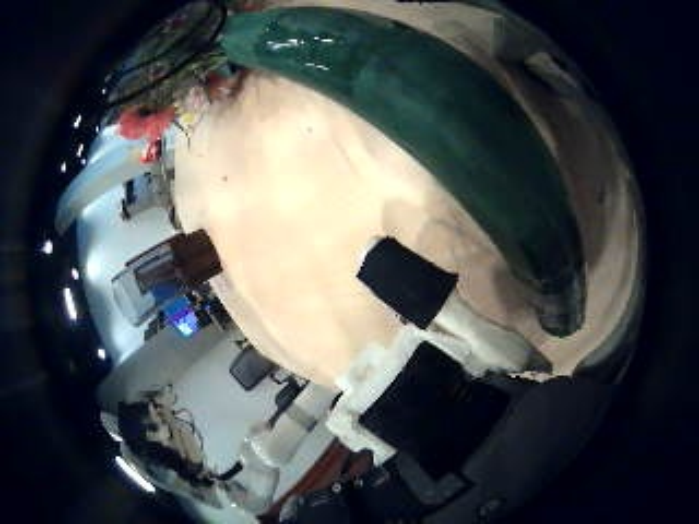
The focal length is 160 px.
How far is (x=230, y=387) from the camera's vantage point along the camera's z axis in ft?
4.80

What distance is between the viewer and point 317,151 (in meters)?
0.09

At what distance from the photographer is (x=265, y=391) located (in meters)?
1.54

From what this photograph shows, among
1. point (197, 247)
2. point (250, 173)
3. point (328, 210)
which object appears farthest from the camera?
point (197, 247)

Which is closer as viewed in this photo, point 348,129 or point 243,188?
point 348,129

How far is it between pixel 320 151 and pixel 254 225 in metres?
0.12

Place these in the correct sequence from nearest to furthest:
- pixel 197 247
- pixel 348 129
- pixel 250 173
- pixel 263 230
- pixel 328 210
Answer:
pixel 348 129 < pixel 328 210 < pixel 250 173 < pixel 263 230 < pixel 197 247

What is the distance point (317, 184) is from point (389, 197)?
4.8 centimetres

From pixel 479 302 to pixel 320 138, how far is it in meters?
0.14

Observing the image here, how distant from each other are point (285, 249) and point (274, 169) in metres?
0.07

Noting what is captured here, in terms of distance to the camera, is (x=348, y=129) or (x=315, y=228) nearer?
(x=348, y=129)

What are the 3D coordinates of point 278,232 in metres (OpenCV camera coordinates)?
(-0.061, -0.024, 0.145)

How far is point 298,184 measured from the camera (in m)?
0.11

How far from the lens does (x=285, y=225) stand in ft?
0.44

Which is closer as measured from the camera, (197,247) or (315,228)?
(315,228)

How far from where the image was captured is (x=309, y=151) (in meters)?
0.09

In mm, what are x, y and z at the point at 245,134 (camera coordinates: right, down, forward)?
(-90, -113, 112)

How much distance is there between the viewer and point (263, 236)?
163mm

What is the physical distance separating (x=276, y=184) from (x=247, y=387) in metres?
2.38

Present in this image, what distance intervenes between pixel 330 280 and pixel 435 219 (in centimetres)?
9.1

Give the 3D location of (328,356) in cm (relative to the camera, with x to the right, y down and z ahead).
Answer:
(-2.3, 14.3, 21.7)

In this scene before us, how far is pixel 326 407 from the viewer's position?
360mm

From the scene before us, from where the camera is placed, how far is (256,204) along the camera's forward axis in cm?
14.5
